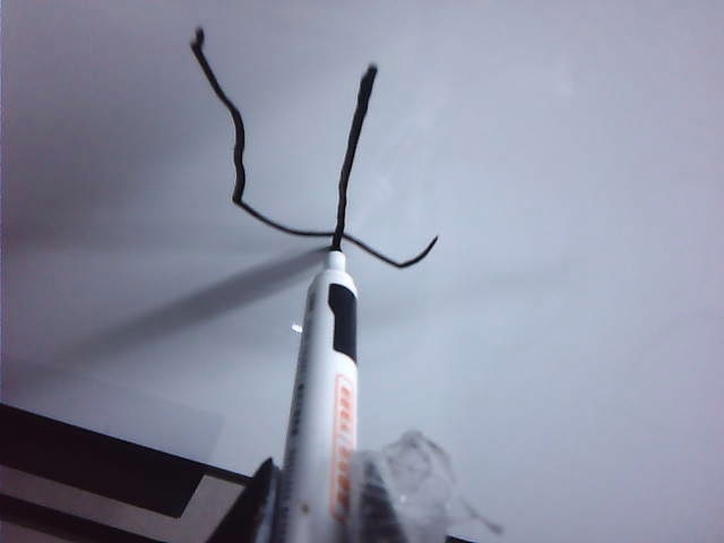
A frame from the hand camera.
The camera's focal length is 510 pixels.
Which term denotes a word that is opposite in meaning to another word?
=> An antonym
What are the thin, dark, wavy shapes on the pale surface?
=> They are drawn lines.
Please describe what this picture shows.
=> The picture shows a white marker pen pointed at a pale whiteboard-like surface on which several dark lines have been drawn.
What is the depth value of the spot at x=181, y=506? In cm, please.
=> About 34.6cm.
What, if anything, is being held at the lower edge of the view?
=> A white marker pen is being held there.
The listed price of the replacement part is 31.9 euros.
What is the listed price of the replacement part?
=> 31.9 euros
